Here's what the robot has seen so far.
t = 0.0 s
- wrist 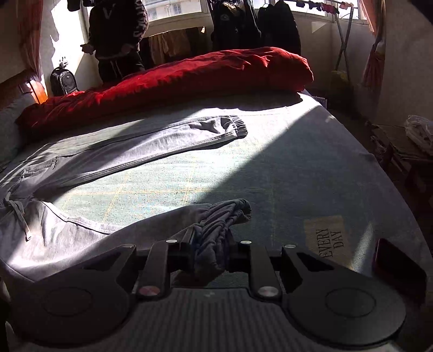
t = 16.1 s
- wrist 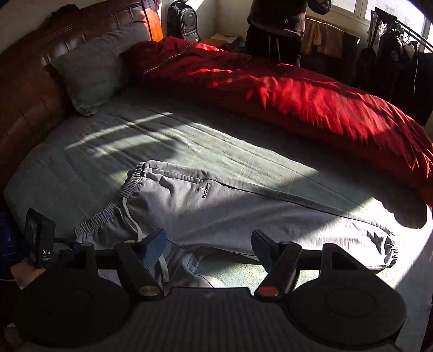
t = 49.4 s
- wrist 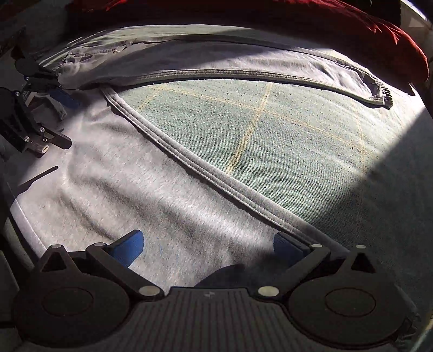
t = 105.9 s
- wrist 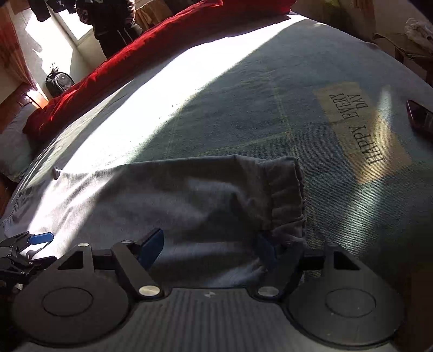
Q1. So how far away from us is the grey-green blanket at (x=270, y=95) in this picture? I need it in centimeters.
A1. Approximately 25.4 cm.

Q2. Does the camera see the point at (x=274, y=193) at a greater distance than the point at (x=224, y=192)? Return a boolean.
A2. False

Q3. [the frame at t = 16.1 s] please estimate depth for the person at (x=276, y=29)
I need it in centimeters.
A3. Approximately 75.1 cm.

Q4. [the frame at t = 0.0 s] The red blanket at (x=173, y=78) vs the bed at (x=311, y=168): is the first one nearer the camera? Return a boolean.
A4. False

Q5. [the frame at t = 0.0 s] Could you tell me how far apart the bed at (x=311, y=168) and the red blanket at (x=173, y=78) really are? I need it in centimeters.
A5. Approximately 64.4 cm.

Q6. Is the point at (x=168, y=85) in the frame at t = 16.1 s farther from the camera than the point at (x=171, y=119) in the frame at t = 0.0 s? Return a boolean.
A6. True

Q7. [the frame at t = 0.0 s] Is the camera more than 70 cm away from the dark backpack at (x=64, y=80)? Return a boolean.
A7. True

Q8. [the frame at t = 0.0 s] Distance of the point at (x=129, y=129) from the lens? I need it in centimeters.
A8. Approximately 65.6 cm.

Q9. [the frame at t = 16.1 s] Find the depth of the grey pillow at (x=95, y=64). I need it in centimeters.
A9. Approximately 75.0 cm.

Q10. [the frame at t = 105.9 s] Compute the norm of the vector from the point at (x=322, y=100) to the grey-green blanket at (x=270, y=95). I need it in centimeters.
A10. Approximately 7.4 cm.

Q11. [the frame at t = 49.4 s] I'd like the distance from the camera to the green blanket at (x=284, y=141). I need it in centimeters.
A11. Approximately 22.6 cm.

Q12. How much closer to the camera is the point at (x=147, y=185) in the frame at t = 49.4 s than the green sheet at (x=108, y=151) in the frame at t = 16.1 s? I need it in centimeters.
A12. 46.5 cm.

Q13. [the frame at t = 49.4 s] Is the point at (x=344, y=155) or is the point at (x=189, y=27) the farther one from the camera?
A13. The point at (x=189, y=27).

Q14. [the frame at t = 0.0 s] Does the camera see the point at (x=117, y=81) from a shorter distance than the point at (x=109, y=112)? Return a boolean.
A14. False

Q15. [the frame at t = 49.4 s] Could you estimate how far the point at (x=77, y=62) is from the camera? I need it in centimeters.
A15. Approximately 39.0 cm.

